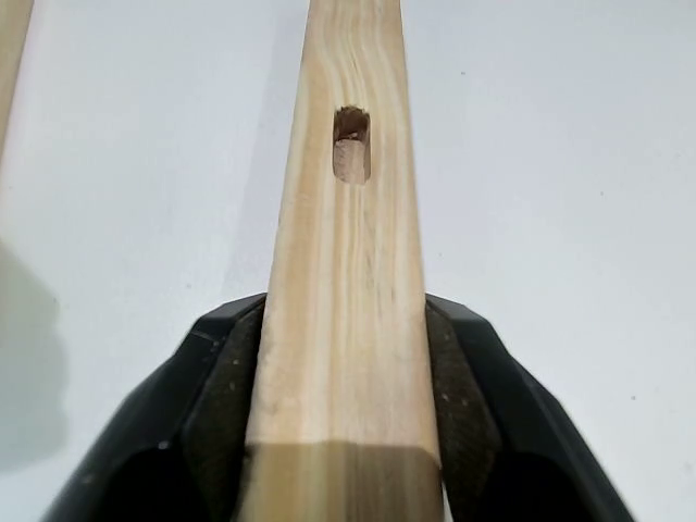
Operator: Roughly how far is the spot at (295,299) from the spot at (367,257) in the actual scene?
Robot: Somewhere around 2.2 cm.
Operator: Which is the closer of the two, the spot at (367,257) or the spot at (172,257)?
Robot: It's the spot at (367,257).
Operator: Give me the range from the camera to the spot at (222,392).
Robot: 6.3 cm or so.
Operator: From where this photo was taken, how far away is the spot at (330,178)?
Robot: It's about 9.6 cm away.
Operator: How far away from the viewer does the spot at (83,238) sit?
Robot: I'd say 10.7 cm.
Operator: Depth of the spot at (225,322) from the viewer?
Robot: About 7.1 cm from the camera.
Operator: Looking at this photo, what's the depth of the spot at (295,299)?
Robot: Its depth is about 8.0 cm.
